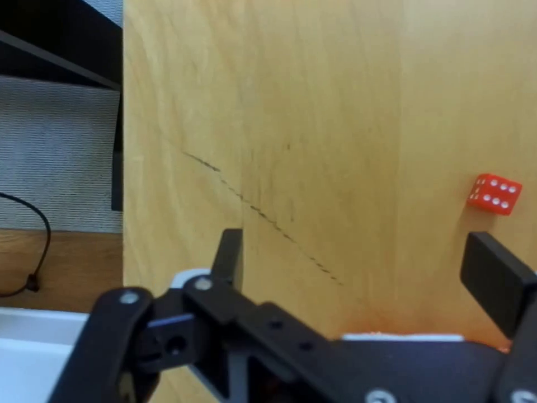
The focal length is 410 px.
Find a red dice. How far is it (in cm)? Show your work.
Pixel: (494, 194)
Edge pixels: (488, 211), (500, 176)
Size in the image = sqrt((500 - 488)^2 + (211 - 176)^2) = 37 px
Real size ≈ 1.6 cm
Distance from the camera = focal length * real size / size in the image = 410 * 1.6 / 37 = 17.7 cm
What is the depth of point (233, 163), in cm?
21.3
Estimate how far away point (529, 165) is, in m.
0.191
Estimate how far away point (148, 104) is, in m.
0.219
